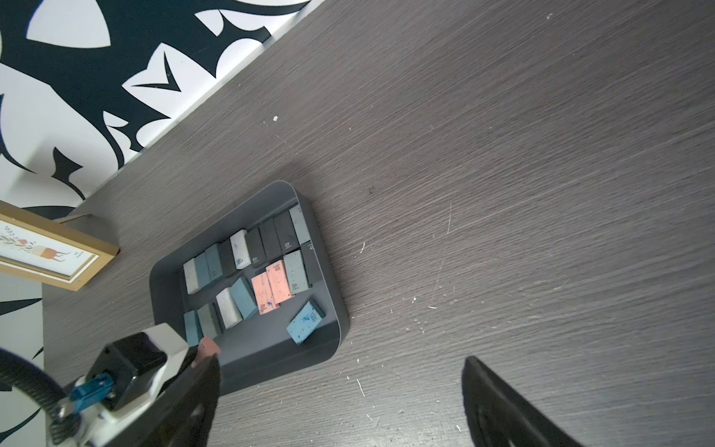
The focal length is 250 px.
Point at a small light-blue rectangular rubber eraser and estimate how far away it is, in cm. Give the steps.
Position in the image: (311, 315)
Endpoints: (292, 338), (318, 307)
Size in pixels = √((318 - 292)² + (338 - 307)²) = 40 px
Physical size ≈ 4.8 cm
Distance from the camera = focal length × physical size / size in pixels = 250 × 4.8 / 40 = 30.0 cm
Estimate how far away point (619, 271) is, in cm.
19.1
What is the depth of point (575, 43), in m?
0.22
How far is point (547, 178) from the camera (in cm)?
21.7
